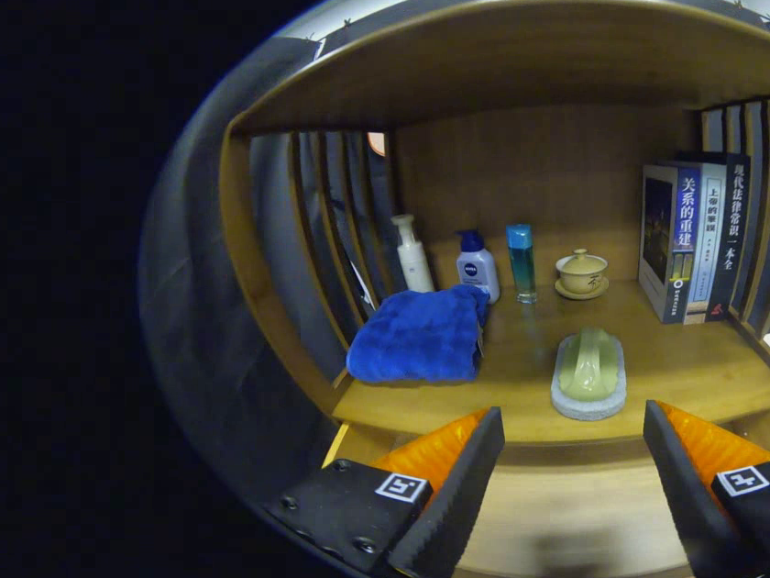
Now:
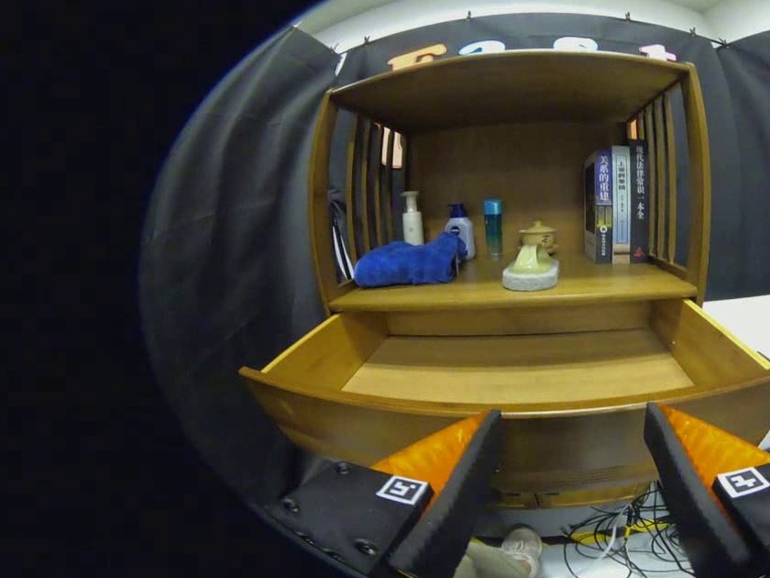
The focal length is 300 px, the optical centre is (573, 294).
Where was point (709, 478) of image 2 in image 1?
on the gripper
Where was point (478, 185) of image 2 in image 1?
[495, 196]
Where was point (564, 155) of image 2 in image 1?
[614, 155]
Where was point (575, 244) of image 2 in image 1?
[627, 274]
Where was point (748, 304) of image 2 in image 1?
out of view
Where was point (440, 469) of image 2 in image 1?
on the gripper
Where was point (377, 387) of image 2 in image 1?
hidden
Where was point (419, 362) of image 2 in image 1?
hidden
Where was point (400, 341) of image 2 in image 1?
hidden
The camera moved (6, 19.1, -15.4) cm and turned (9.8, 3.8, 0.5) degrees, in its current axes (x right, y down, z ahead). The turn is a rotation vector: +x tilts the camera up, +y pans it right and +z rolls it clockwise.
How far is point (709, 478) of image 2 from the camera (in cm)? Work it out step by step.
Match in image 1: it moves with the camera, so can't triangulate
Estimated depth ~ 7.4 cm
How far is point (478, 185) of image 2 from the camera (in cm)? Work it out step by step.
Match in image 1: (495, 196)
Lens distortion: too large to triangulate
Estimated depth ~ 64.9 cm
